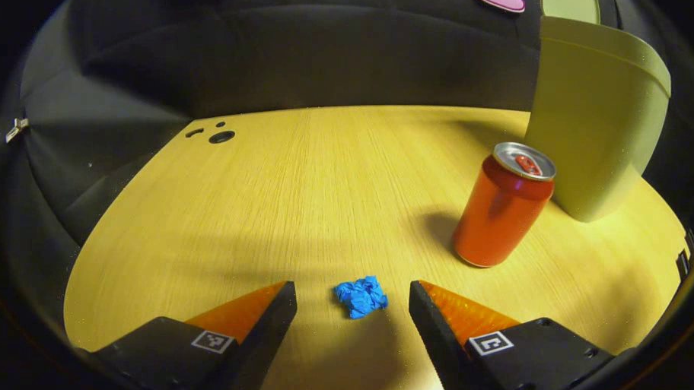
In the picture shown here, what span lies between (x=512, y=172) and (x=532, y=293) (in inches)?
5.46

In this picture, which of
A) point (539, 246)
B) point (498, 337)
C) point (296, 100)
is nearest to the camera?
point (498, 337)

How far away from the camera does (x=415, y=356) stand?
0.134 metres

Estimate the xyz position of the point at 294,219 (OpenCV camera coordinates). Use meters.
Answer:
(-0.055, 0.030, 0.255)

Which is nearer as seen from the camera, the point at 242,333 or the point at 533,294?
the point at 242,333

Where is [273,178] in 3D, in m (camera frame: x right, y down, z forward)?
(-0.100, -0.025, 0.319)

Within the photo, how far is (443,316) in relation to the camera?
10.0cm

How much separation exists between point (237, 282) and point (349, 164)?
23.3 cm

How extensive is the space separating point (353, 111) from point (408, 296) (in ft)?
1.547

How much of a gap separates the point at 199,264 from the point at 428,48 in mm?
554

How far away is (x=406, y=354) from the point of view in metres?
0.136

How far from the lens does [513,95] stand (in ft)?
1.641

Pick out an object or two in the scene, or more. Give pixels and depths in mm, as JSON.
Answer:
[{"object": "blue crumpled paper", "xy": [361, 296], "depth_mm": 166}, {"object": "wooden table", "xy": [318, 195], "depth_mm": 289}, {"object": "red pop can", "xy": [505, 205], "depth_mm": 150}]

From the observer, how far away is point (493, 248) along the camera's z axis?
0.178 meters

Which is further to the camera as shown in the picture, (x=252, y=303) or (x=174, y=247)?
(x=174, y=247)

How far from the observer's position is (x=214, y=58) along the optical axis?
35.8 cm

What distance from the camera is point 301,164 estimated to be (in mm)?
346

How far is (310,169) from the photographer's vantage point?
1.098 feet
